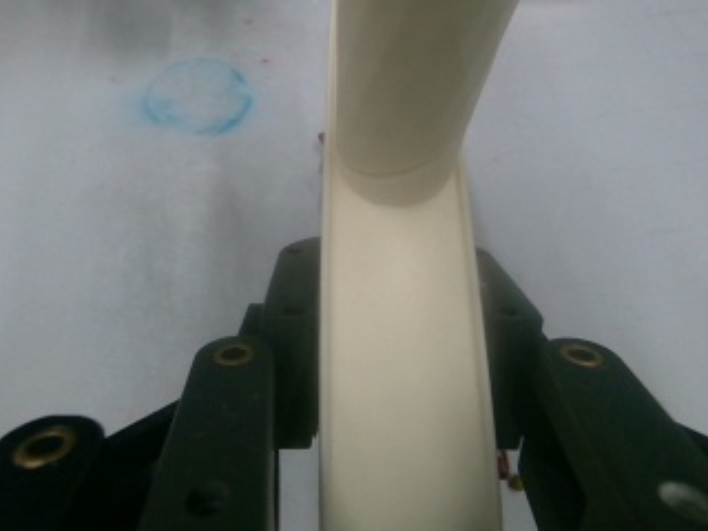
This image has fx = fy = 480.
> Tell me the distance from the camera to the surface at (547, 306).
I'd say 17.5 centimetres.
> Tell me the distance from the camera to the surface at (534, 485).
I'd say 7.2 centimetres.
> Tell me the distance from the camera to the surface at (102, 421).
I'd say 15.2 centimetres.
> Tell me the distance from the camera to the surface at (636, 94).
I'd say 22.3 centimetres.
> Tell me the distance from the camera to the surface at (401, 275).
I'd say 8.4 centimetres.
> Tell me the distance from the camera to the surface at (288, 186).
I'd say 19.4 centimetres.
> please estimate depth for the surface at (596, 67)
Roughly 23.0 centimetres from the viewpoint.
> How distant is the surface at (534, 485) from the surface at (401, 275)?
It comes to 3.8 centimetres.
